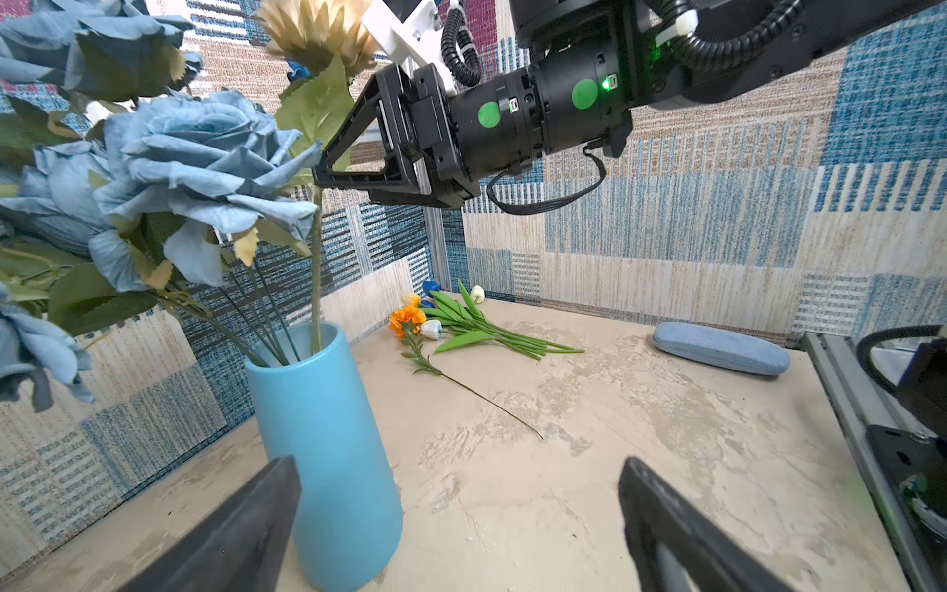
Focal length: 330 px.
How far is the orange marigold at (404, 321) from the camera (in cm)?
65.1
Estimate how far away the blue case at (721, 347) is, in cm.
48.2
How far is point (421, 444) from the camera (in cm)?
43.7
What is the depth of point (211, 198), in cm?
15.6
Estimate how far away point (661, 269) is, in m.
0.62
